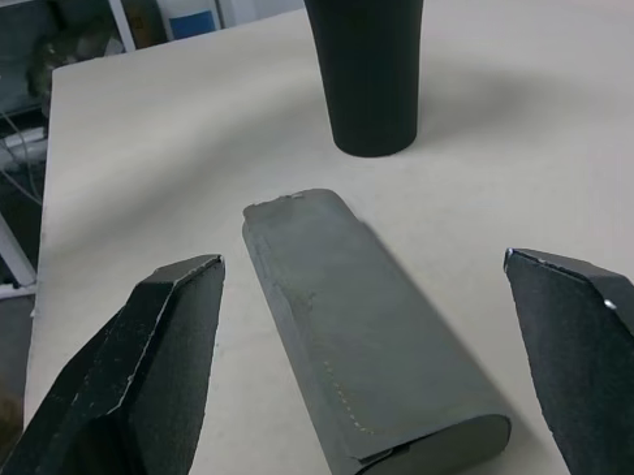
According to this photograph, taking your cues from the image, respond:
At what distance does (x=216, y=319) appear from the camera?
0.10 metres

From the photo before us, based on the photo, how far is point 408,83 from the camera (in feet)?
1.01

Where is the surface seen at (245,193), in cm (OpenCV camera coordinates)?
(-4.4, -2.7, 31.2)

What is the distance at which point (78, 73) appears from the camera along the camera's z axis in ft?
1.89

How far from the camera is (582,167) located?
11.23 inches

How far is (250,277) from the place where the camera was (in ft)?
0.83

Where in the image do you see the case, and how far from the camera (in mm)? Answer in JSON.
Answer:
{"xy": [371, 348], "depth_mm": 172}

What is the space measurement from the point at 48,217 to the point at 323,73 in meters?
0.20

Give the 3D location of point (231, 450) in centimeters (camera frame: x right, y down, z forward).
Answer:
(-3.0, 7.5, 18.2)

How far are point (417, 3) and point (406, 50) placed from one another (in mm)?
26

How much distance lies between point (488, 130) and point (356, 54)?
0.11 metres

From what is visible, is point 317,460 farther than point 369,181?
No

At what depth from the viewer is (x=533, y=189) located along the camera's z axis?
27.5 cm

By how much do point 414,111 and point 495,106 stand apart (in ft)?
0.24

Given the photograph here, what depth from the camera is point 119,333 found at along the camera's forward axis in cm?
6.7

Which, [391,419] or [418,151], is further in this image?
[418,151]

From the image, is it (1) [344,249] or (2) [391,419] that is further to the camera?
(1) [344,249]

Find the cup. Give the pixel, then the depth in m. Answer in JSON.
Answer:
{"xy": [371, 50], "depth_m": 0.286}

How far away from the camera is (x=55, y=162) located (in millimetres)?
382
